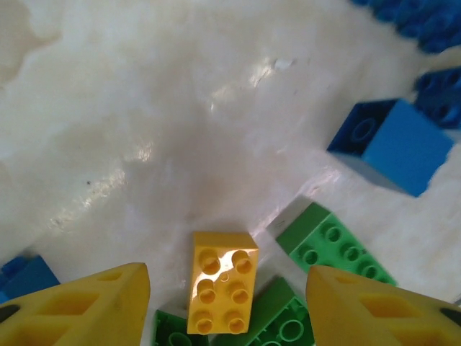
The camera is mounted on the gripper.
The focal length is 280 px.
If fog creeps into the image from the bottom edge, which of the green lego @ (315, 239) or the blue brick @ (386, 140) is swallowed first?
the green lego
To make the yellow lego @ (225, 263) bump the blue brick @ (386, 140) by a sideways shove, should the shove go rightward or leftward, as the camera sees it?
rightward
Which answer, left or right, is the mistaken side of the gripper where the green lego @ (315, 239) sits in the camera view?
left
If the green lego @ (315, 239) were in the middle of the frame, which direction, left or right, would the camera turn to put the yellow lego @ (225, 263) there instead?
left
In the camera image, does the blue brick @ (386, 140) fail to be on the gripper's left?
yes
